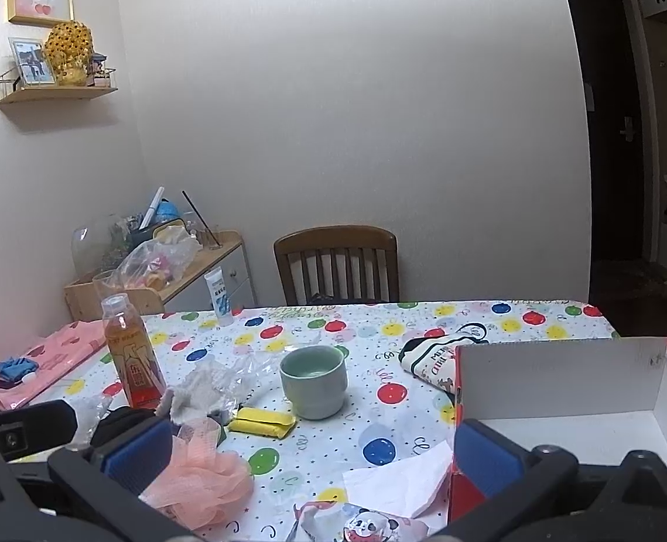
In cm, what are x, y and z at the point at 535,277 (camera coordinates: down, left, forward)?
(1.0, -73.9, 148.0)

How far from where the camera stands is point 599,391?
452 millimetres

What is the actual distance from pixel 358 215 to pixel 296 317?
71.9cm

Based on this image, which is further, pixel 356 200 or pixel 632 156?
pixel 632 156

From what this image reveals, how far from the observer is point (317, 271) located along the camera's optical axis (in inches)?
63.33

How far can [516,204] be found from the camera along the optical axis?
1.418 meters

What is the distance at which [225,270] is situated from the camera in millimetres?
1457

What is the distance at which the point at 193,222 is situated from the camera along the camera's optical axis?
5.116ft

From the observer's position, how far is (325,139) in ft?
4.831

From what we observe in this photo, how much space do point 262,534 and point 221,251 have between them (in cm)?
120.8

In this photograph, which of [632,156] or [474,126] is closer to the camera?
[474,126]

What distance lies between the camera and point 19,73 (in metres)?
0.915

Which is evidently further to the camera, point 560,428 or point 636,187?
point 636,187

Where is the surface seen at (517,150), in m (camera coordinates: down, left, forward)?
(-0.424, -0.625, 1.362)

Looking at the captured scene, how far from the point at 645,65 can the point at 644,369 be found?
305.3cm

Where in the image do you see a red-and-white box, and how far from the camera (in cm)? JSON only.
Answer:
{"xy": [582, 424], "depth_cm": 45.1}

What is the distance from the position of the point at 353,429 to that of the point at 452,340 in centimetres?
21.2

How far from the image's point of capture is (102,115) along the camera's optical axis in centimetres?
134.0
